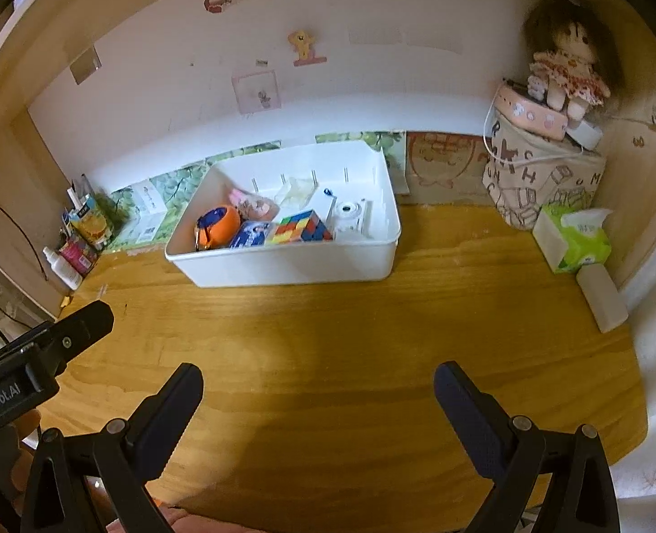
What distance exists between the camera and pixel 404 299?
34.4 centimetres

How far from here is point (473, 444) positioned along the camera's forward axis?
0.222 feet

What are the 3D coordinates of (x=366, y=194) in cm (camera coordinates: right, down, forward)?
(6.8, -12.8, 47.8)

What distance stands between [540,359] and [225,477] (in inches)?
15.82

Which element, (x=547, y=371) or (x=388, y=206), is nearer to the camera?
(x=547, y=371)

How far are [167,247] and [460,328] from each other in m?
0.40

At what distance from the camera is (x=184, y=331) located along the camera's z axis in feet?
1.17

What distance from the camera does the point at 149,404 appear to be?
0.227ft

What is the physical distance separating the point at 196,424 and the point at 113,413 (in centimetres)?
16.1

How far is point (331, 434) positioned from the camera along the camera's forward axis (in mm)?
254

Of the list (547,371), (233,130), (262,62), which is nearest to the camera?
(547,371)

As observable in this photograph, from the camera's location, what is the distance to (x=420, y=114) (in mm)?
399

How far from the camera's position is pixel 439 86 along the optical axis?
35.5 cm

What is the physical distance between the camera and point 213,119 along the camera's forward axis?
0.41 m

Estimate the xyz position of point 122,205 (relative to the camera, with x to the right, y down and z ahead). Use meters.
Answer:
(-0.505, -0.160, 0.540)

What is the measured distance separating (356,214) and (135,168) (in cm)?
47.4

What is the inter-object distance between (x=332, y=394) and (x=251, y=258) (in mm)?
184

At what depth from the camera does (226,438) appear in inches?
10.16

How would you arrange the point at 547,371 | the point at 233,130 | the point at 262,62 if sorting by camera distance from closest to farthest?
1. the point at 547,371
2. the point at 262,62
3. the point at 233,130

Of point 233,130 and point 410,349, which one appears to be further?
point 233,130

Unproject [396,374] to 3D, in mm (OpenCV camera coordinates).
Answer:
(77, 119, 286)

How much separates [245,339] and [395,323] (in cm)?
18.9

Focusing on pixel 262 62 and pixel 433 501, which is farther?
pixel 262 62
